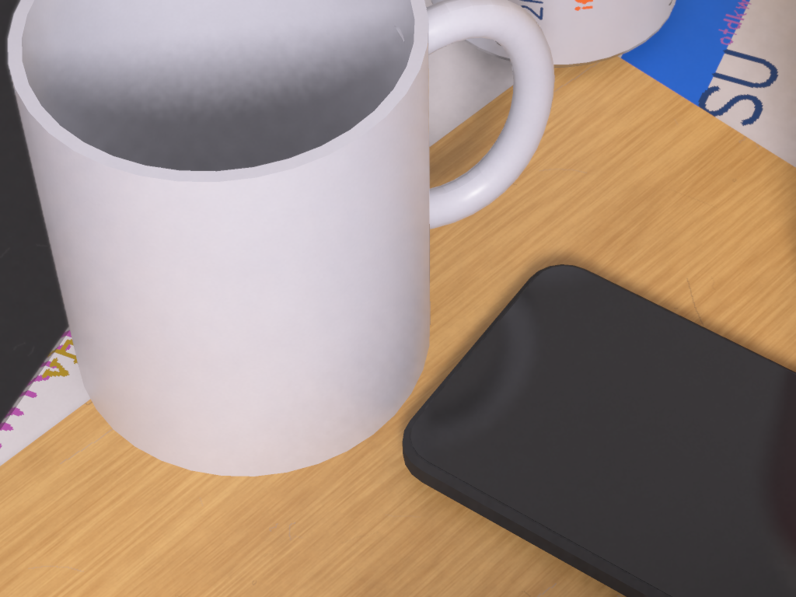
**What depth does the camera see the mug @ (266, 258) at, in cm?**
roughly 40.8 cm

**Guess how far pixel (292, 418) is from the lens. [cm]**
roughly 45.3 cm

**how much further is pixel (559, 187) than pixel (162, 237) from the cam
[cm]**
roughly 12.4 cm

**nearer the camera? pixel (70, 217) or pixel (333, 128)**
pixel (70, 217)

